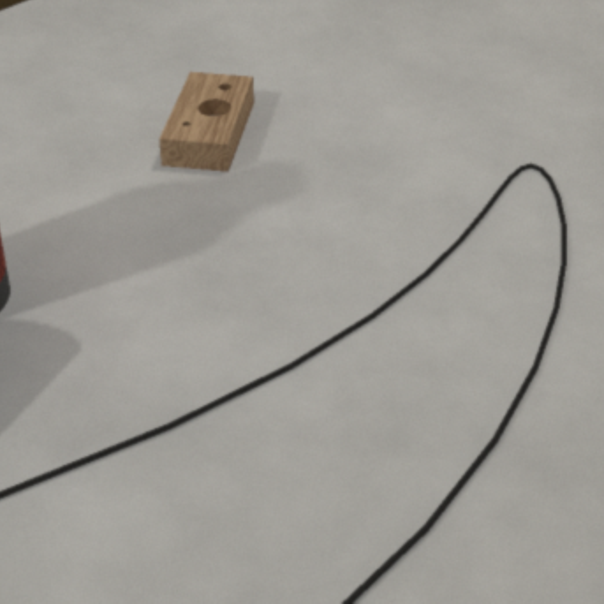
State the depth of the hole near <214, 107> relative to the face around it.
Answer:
~0.4 inches
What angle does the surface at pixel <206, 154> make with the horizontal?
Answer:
~90 deg
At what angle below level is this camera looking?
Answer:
~40 deg
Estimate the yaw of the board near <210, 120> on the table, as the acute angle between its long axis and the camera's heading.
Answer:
~10 deg
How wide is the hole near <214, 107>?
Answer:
~0.7 inches
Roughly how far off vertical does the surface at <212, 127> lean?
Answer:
~90 deg
